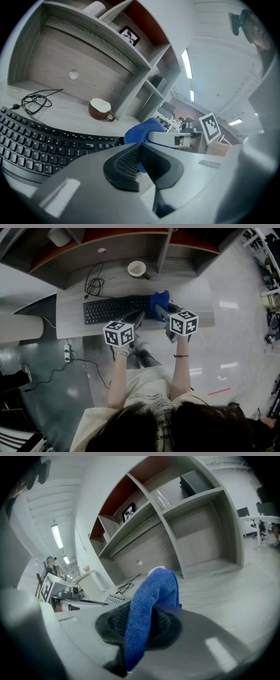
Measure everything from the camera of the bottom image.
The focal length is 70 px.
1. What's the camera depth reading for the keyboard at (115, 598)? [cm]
approximately 35.2 centimetres
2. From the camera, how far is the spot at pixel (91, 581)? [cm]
approximately 108.6 centimetres
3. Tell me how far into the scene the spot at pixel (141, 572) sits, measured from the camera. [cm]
approximately 55.7 centimetres
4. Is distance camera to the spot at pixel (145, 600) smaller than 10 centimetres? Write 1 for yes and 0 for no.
1
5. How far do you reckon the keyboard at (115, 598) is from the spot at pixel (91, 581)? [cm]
approximately 107.8 centimetres
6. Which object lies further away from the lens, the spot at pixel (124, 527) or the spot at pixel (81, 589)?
the spot at pixel (81, 589)
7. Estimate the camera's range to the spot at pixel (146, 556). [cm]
approximately 46.5 centimetres
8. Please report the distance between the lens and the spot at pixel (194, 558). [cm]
approximately 29.6 centimetres
